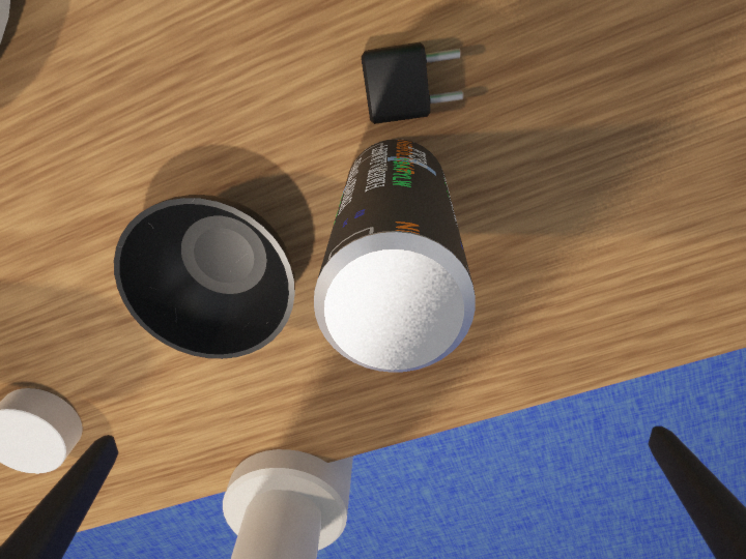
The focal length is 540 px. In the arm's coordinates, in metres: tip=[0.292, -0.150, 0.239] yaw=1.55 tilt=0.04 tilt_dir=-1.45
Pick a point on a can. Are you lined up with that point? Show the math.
Can: at (395, 264)
Spot straight below the gripper: (393, 133)
Error right in the picture ≈ 0.001 m
Error up in the picture ≈ -0.011 m
Picture right, in the arm's axes = (cos(yaw), sin(yaw)) = (cos(1.55), sin(1.55)) = (0.021, 1.000)
Picture up, in the arm's axes = (-sin(yaw), cos(yaw)) = (-1.000, 0.021)
Move = error right × picture right + error up × picture up = 0.001 × (0.021, 1.000) + (-0.011) × (-1.000, 0.021) = (0.011, 0.001) m
Target = tip + move = (0.292, -0.150) + (0.011, 0.001) = (0.303, -0.149) m
Distance to move = √(0.011² + 0.001²) = 0.011 m
Lined up (within 0.02 m)? 0.011 < 0.02, so yes
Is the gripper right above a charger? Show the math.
Charger: at (402, 82)
Spot straight below the gripper: (393, 133)
Error right in the picture ≈ 0.003 m
Error up in the picture ≈ 0.027 m
Picture right, in the arm's axes = (cos(yaw), sin(yaw)) = (cos(1.55), sin(1.55)) = (0.021, 1.000)
Picture up, in the arm's axes = (-sin(yaw), cos(yaw)) = (-1.000, 0.021)
Move = error right × picture right + error up × picture up = 0.003 × (0.021, 1.000) + 0.027 × (-1.000, 0.021) = (-0.027, 0.004) m
Target = tip + move = (0.292, -0.150) + (-0.027, 0.004) = (0.265, -0.146) m
Distance to move = √((-0.027)² + 0.004²) = 0.027 m
Lined up (within 0.02 m)? 0.027 ≥ 0.02, so no
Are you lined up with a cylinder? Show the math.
Cylinder: at (36, 431)
Spot straight below the gripper: (393, 133)
Error right in the picture ≈ -0.236 m
Error up in the picture ≈ -0.186 m
Picture right, in the arm's axes = (cos(yaw), sin(yaw)) = (cos(1.55), sin(1.55)) = (0.021, 1.000)
Picture up, in the arm's axes = (-sin(yaw), cos(yaw)) = (-1.000, 0.021)
Move = error right × picture right + error up × picture up = -0.236 × (0.021, 1.000) + (-0.186) × (-1.000, 0.021) = (0.181, -0.240) m
Target = tip + move = (0.292, -0.150) + (0.181, -0.240) = (0.473, -0.390) m
Distance to move = √(0.181² + (-0.240)²) = 0.301 m
Lined up (within 0.02 m)? 0.301 ≥ 0.02, so no
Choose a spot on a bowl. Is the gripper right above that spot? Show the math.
Bowl: at (205, 275)
Spot straight below the gripper: (393, 133)
Error right in the picture ≈ -0.111 m
Error up in the picture ≈ -0.080 m
Picture right, in the arm's axes = (cos(yaw), sin(yaw)) = (cos(1.55), sin(1.55)) = (0.021, 1.000)
Picture up, in the arm's axes = (-sin(yaw), cos(yaw)) = (-1.000, 0.021)
Move = error right × picture right + error up × picture up = -0.111 × (0.021, 1.000) + (-0.080) × (-1.000, 0.021) = (0.078, -0.113) m
Target = tip + move = (0.292, -0.150) + (0.078, -0.113) = (0.370, -0.263) m
Distance to move = √(0.078² + (-0.113)²) = 0.137 m
Lined up (within 0.02 m)? 0.137 ≥ 0.02, so no
